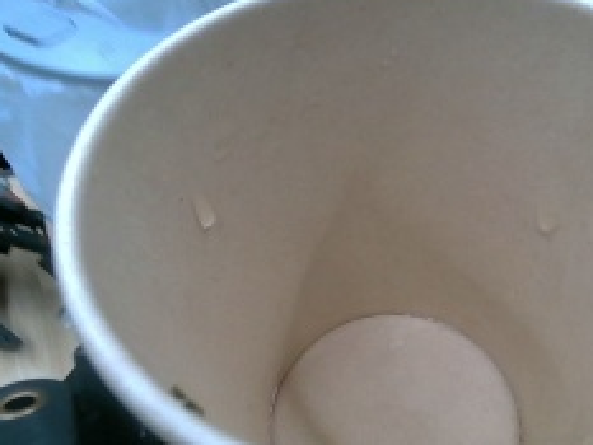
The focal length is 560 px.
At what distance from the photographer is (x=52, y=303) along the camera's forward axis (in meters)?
0.473

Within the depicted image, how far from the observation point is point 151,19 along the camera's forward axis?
0.397 metres

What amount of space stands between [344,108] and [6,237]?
0.429m

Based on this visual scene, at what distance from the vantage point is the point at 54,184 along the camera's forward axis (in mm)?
303

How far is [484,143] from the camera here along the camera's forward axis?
96 millimetres

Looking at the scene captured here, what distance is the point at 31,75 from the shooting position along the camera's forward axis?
0.259m

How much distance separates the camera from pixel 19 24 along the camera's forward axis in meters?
0.274

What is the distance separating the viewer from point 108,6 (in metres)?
0.374

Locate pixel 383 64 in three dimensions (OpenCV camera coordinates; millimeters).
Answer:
(15, -27, 93)

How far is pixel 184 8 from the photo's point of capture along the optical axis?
40.7 cm

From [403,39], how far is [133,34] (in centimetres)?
19.5

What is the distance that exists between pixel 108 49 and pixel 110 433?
8.40 inches

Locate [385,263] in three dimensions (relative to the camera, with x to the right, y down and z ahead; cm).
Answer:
(2.2, 1.0, 13.4)

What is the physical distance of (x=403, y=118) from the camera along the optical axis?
99mm

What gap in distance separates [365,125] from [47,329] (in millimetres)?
424

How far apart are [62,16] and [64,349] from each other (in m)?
0.264

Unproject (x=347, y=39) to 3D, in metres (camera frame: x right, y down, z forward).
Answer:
(0.008, -0.030, 0.091)
